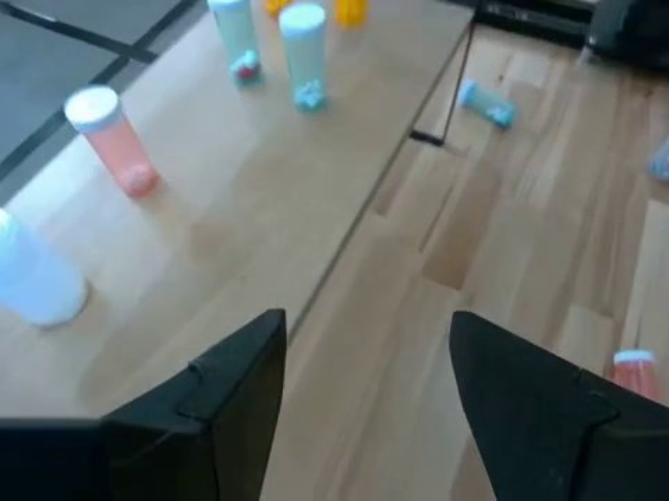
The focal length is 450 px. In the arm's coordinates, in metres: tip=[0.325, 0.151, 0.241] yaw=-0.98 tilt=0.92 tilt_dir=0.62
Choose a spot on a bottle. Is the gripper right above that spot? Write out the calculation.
Bottle: pixel (92, 106)
Where the gripper would land: (367, 470)
Gap right in the image: about -0.133 m
Gap up in the image: about 0.139 m
Image right, in the arm's axes = (cos(yaw), sin(yaw)) = (cos(-0.98), sin(-0.98)) = (0.557, -0.830)
Image up, in the arm's axes = (-sin(yaw), cos(yaw)) = (0.830, 0.557)
Move = gap right * image right + gap up * image up = -0.133 * (0.557, -0.830) + 0.139 * (0.830, 0.557) = (0.041, 0.188) m
Target = tip + move = (0.325, 0.151) + (0.041, 0.188) = (0.366, 0.339) m
Distance to move = sqrt(0.041^2 + 0.188^2) = 0.192 m
Lined up (within 0.02 m)? 0.192 >= 0.02, so no
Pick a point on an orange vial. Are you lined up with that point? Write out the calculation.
Orange vial: pixel (634, 361)
Where the gripper would land: (367, 470)
Gap right in the image: about 0.200 m
Gap up in the image: about 0.069 m
Image right, in the arm's axes = (cos(yaw), sin(yaw)) = (cos(-0.98), sin(-0.98)) = (0.557, -0.830)
Image up, in the arm's axes = (-sin(yaw), cos(yaw)) = (0.830, 0.557)
Move = gap right * image right + gap up * image up = 0.200 * (0.557, -0.830) + 0.069 * (0.830, 0.557) = (0.169, -0.128) m
Target = tip + move = (0.325, 0.151) + (0.169, -0.128) = (0.494, 0.023) m
Distance to move = sqrt(0.169^2 + (-0.128)^2) = 0.212 m
Lined up (within 0.02 m)? 0.212 >= 0.02, so no
